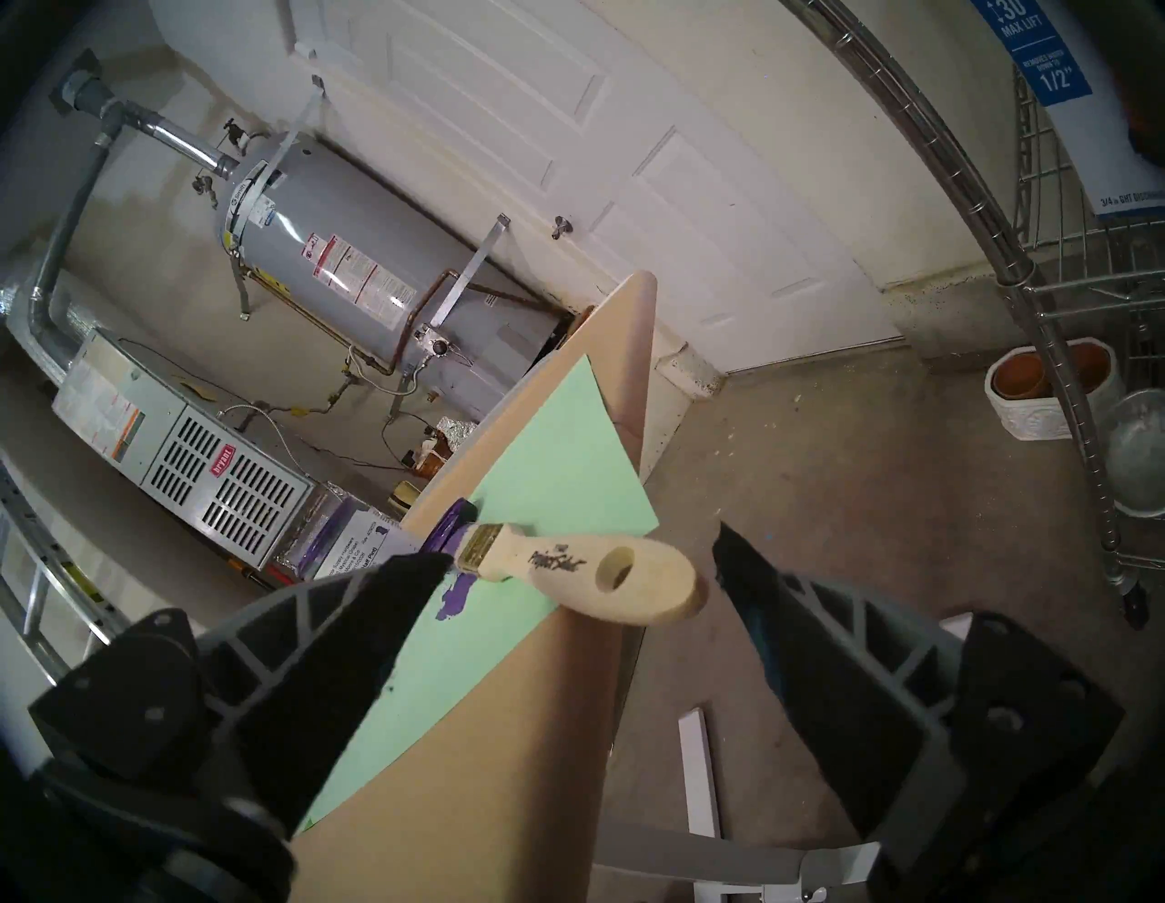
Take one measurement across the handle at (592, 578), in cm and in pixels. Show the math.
Real size: about 2.0 cm
Edges: (586, 614), (601, 534)
Size in pixels = sqrt((601 - 586)^2 + (614 - 534)^2) = 81 px
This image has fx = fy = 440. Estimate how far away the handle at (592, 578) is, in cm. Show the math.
Distance = focal length * real size / size in pixels = 440 * 2.0 / 81 = 10.9 cm
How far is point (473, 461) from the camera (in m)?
0.447
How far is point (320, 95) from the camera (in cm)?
137.0
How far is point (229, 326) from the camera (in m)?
1.932
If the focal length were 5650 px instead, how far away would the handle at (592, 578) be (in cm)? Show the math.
Distance = focal length * real size / size in pixels = 5650 * 2.0 / 81 = 139.5 cm
